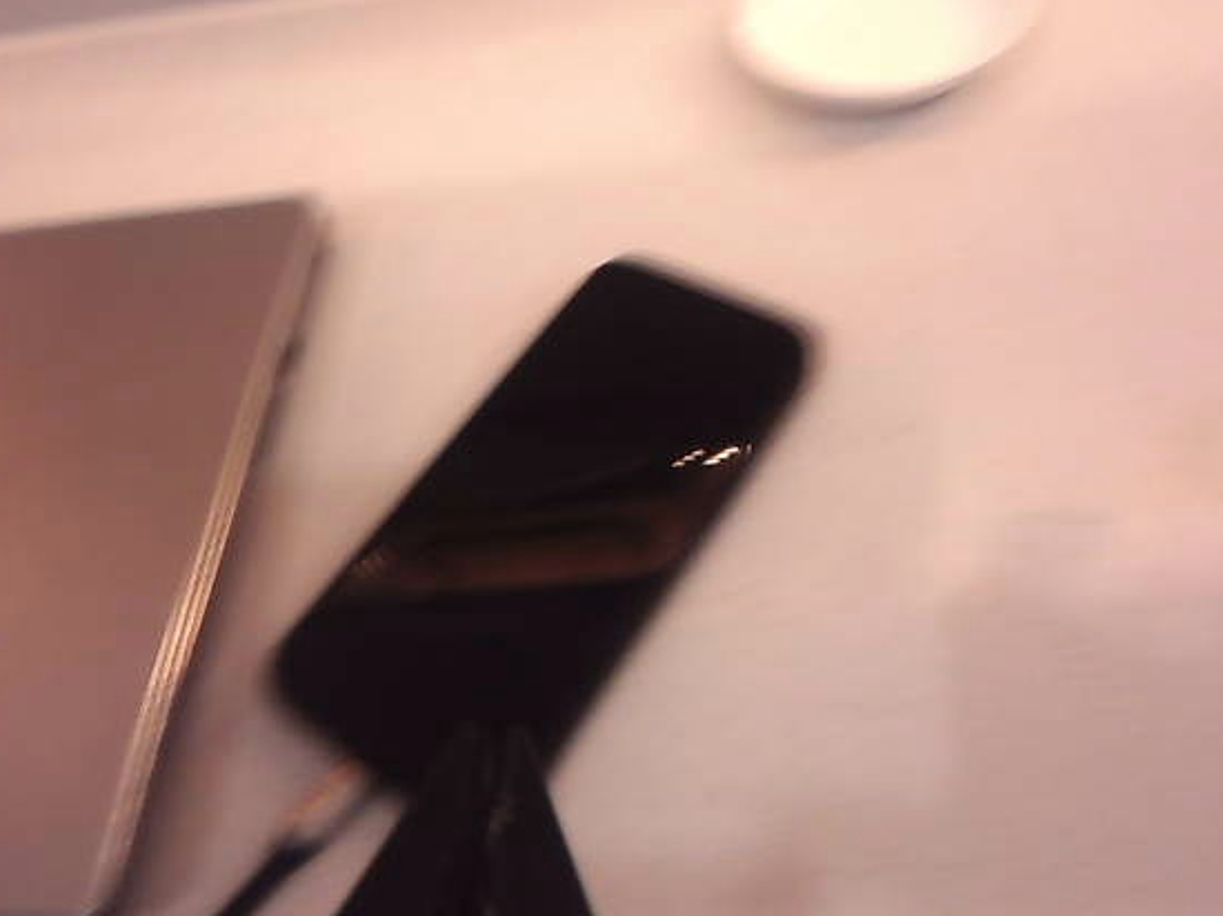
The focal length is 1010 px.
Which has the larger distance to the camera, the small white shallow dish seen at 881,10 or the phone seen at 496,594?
The small white shallow dish.
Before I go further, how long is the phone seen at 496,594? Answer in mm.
Looks like 162 mm.
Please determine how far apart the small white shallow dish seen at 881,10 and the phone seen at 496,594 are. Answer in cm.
Around 26.7 cm.
